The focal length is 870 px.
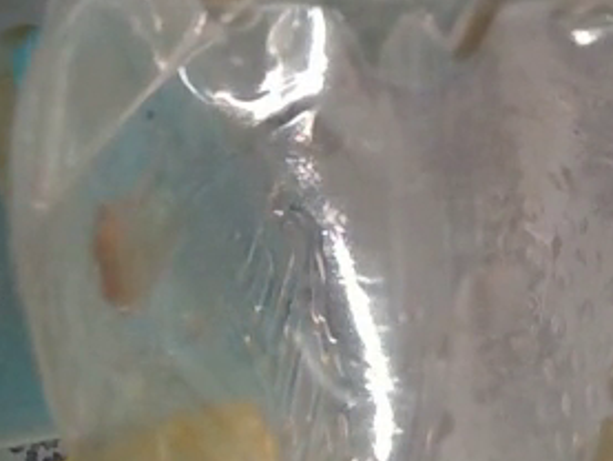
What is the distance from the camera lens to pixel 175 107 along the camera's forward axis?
0.076 metres

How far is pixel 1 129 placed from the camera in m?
0.436

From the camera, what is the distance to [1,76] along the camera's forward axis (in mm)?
462

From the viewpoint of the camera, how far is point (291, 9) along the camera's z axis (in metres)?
0.078

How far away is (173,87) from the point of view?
0.076m

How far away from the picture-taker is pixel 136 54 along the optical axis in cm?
7.7
